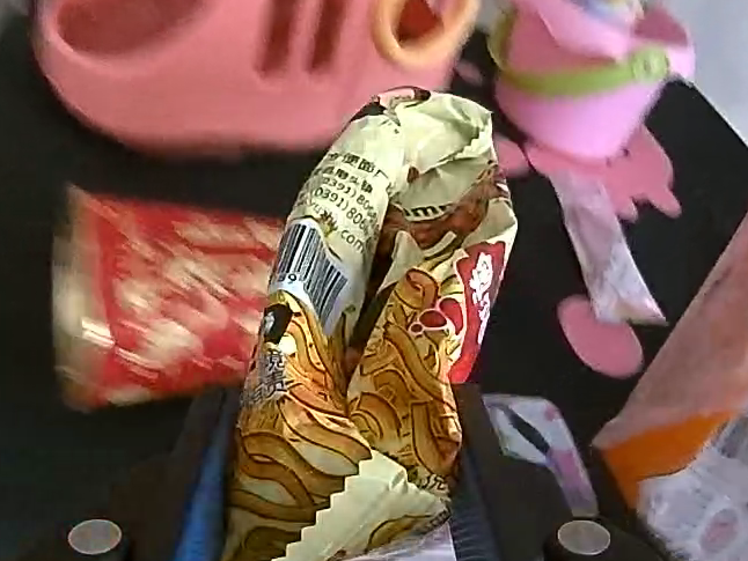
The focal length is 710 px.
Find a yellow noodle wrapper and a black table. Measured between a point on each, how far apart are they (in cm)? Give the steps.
Yellow noodle wrapper: pixel (380, 344), depth ≈ 12.3 cm
Black table: pixel (9, 471), depth ≈ 19.3 cm
Gap across the image ≈ 12.2 cm
Depth gap = 19.3 − 12.3 = 7.0 cm
Distance = √(gap across the image² + depth gap²) = √(12.2² + 7.0²) = 14.1 cm
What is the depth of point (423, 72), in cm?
33.1
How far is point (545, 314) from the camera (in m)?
0.308
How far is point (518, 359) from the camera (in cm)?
28.3
